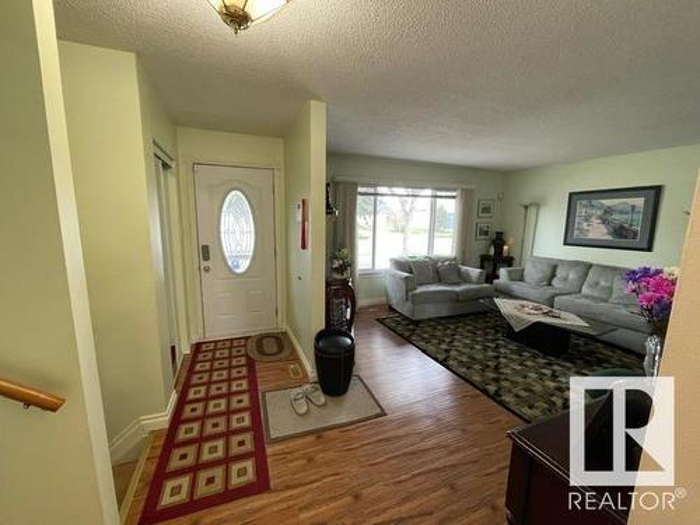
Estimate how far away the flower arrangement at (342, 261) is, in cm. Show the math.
Edge pixels: (341, 248), (341, 278)
True size ≈ 35.3 cm
Size in pixels = 278 - 248 = 30 px
Focal length ≈ 290 px
Distance from the camera = focal length * true size / size in pixels = 290 * 35.3 / 30 = 341.2 cm
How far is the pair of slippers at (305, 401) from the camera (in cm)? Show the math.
Edge pixels: (291, 405), (321, 390)
True size ≈ 27.7 cm
Size in pixels = sqrt((321 - 291)^2 + (405 - 390)^2) = 34 px
Distance from the camera = focal length * true size / size in pixels = 290 * 27.7 / 34 = 236.3 cm
